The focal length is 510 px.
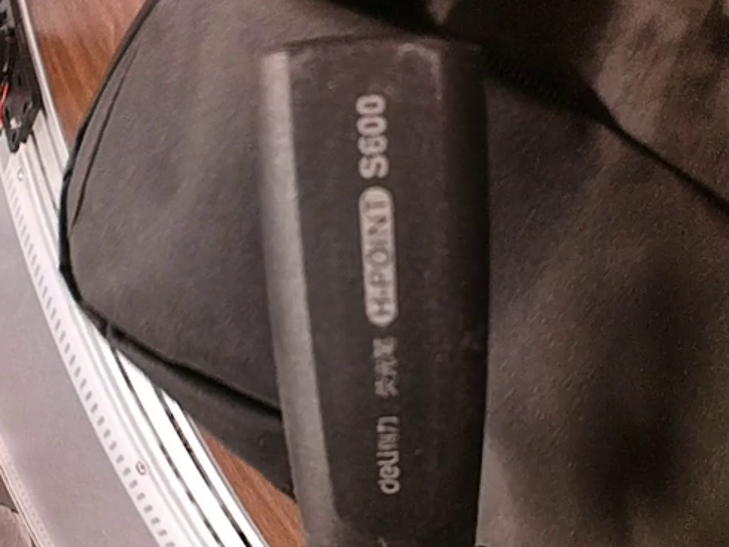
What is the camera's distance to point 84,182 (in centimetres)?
13.6

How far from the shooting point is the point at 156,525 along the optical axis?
335 millimetres

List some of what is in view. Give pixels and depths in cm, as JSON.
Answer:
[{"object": "black marker", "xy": [375, 303], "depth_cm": 5.2}]

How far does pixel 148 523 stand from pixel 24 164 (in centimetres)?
32.9

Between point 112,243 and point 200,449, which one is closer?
point 112,243

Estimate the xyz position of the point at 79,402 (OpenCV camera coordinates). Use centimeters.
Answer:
(-24.1, 10.5, 36.9)

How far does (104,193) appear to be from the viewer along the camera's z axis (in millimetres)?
134

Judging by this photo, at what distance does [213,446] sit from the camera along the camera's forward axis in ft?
0.919

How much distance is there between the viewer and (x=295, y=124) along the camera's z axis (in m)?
0.047

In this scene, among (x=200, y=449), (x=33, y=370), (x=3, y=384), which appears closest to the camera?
(x=200, y=449)

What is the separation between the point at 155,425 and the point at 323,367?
306 mm

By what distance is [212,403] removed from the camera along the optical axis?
0.477 ft

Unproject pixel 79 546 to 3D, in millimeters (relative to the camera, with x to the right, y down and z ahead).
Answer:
(-325, 300, 446)

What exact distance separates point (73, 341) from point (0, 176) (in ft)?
0.705

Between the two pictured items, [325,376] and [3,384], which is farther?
[3,384]

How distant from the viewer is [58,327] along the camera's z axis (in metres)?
0.370

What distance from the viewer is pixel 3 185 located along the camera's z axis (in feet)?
1.354

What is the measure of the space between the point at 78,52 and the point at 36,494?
51.4cm
